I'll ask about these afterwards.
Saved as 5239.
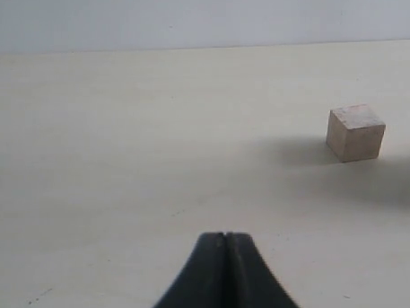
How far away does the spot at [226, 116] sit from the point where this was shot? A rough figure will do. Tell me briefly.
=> Roughly 508 millimetres.
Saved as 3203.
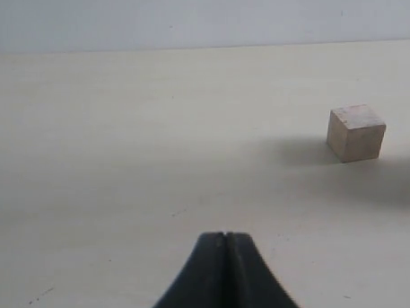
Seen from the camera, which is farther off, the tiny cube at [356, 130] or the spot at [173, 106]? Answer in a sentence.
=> The spot at [173, 106] lies farther out.
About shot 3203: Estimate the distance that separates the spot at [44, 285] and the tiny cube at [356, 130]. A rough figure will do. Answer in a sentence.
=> They're about 295 millimetres apart.
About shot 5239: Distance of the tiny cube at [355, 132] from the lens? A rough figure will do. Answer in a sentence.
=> The camera is 411 millimetres from the tiny cube at [355, 132].
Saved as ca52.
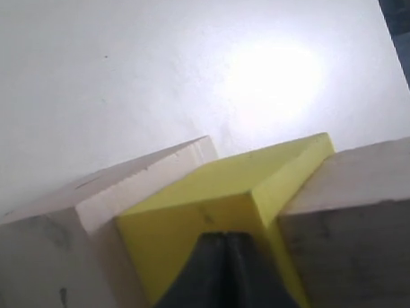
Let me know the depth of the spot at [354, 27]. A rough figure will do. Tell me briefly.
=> Roughly 648 millimetres.
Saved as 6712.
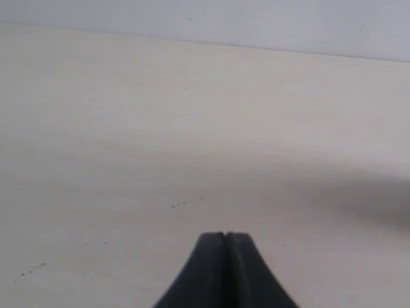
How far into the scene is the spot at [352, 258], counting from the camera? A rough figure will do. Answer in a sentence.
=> It's about 350 millimetres away.
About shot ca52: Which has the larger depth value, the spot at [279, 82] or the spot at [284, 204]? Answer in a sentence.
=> The spot at [279, 82] is deeper.
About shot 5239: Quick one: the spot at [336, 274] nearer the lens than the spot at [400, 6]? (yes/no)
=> yes
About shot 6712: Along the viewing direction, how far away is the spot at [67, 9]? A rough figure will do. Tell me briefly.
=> Close to 651 millimetres.
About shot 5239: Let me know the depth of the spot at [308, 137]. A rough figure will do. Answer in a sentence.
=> Its depth is about 468 millimetres.
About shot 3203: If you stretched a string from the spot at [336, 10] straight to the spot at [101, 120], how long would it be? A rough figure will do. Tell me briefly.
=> Around 378 millimetres, point to point.
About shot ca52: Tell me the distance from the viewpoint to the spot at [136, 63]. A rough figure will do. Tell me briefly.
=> Somewhere near 296 millimetres.
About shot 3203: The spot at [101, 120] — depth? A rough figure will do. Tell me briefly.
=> Approximately 511 millimetres.
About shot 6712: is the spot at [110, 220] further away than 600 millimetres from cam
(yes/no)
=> no
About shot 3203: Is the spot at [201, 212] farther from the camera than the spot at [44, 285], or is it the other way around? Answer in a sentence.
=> The farther one is the spot at [201, 212].
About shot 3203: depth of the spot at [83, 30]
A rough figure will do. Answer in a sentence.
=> I'd say 644 millimetres.
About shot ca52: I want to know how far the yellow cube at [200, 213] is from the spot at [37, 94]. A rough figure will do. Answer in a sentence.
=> I'd say 145 millimetres.
